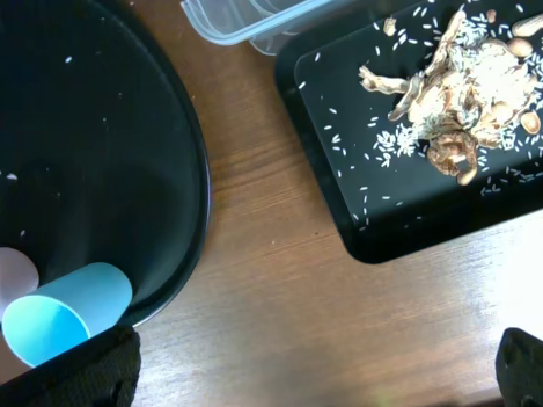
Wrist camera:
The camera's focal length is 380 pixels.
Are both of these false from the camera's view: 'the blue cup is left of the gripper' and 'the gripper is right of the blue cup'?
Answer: No
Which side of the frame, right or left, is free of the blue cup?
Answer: Right
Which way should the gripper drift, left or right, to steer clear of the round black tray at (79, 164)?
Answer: Right
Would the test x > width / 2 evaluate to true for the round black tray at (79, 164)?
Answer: No
